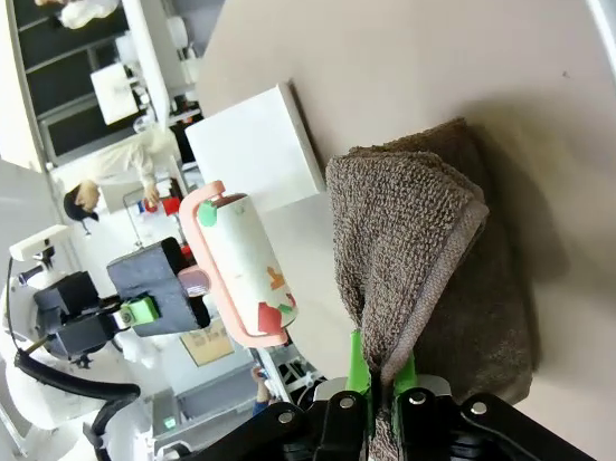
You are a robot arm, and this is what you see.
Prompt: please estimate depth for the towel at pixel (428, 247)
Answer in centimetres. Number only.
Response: 11.2

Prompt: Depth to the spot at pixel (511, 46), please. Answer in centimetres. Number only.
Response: 13.9

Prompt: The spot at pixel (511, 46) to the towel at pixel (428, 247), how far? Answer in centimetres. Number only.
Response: 9.6

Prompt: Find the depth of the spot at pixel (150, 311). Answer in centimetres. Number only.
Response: 31.6

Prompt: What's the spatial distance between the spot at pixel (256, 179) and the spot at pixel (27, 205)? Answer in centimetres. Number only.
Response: 483.0

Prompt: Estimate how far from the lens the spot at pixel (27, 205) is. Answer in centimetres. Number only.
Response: 397.2

